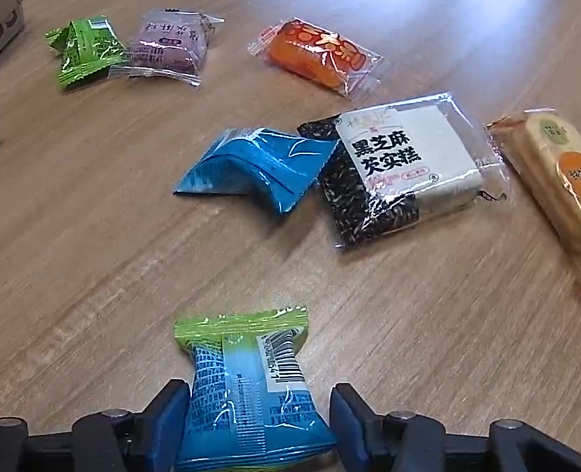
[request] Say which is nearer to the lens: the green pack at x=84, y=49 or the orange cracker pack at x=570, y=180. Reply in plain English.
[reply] The closer one is the orange cracker pack.
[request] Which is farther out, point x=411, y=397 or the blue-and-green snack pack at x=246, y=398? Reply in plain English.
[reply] Point x=411, y=397 is deeper.
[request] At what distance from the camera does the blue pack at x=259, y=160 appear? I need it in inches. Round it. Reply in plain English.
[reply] It's 8 inches away.
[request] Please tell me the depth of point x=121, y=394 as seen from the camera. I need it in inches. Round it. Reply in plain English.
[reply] That's 7 inches.
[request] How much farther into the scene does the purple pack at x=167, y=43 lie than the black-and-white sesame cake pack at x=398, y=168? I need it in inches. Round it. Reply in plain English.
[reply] It's 2 inches farther away.
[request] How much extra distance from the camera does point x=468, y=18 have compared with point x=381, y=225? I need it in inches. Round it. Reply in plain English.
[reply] Close to 5 inches.
